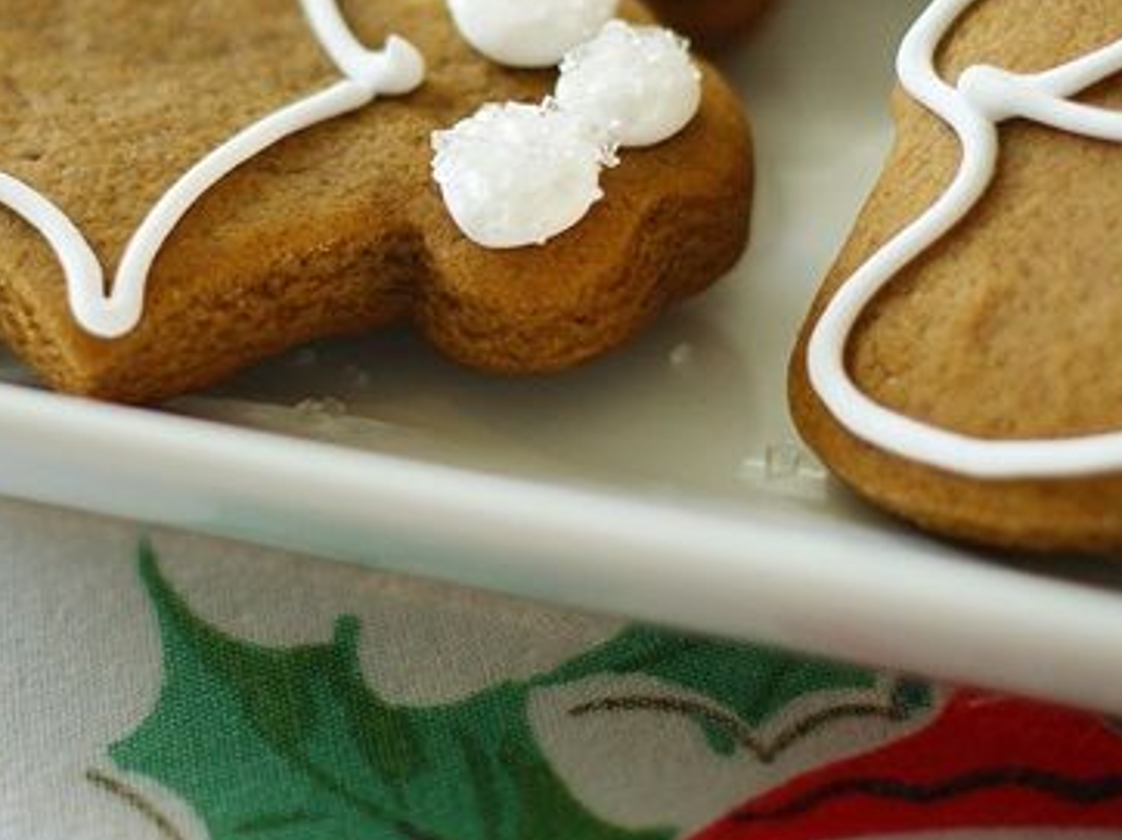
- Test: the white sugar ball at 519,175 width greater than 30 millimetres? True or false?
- False
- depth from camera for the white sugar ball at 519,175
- 23.9 centimetres
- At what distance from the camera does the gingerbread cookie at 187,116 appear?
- 25.1 centimetres
